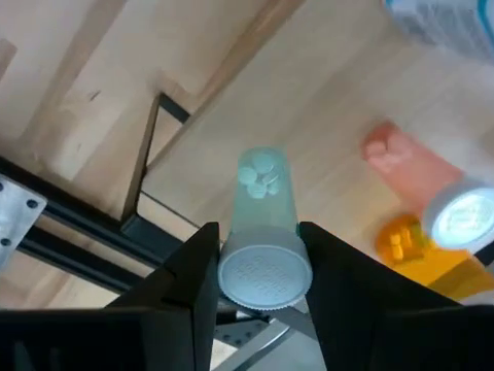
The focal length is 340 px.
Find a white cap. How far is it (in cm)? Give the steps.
Position in the image: (263, 271)
Opposite edges: (265, 227), (265, 309)
Apparent span = 309 - 227 = 82 px
True span ≈ 2.3 cm
Distance from the camera = focal length · true span / apparent span = 340 · 2.3 / 82 = 9.5 cm
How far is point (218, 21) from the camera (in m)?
0.271
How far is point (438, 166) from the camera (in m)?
0.140
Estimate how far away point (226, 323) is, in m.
0.434
